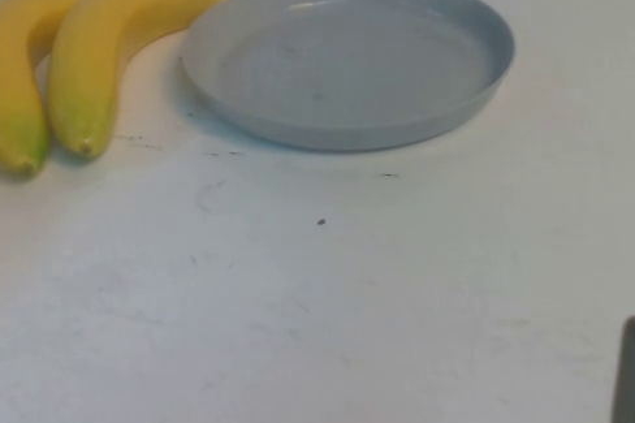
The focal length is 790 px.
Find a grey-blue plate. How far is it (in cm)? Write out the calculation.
Location: (331, 60)
Opposite edges: (184, 61), (510, 61)
Span in the image = 510 - 184 = 326 px
True span: about 18.3 cm
Depth = focal length * true span / span in the image = 790 * 18.3 / 326 = 44.3 cm
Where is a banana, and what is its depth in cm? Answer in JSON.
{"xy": [134, 8], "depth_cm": 44.8}
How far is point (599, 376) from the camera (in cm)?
29.6
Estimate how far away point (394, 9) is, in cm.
50.8
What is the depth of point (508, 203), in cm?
37.4
